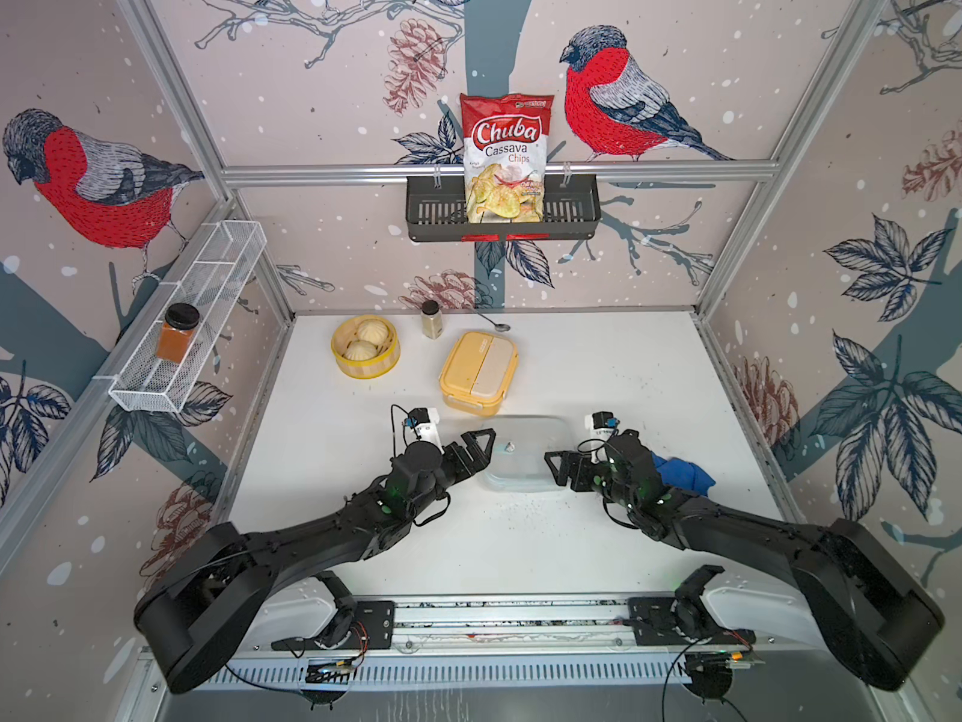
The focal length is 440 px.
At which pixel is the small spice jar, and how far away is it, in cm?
(431, 315), 111.0 cm
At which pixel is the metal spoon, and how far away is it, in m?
(501, 327), 1.182 m
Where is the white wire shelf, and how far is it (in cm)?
(187, 312), 68.0 cm
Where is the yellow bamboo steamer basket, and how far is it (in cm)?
(363, 346), 108.0 cm
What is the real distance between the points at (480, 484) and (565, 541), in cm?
19.8
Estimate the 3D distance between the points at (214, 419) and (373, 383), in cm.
34.9
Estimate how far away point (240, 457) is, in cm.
101.6
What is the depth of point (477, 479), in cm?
92.4
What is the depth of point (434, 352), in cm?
115.0
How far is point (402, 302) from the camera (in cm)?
126.5
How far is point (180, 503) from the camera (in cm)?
83.8
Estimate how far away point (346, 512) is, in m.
0.59
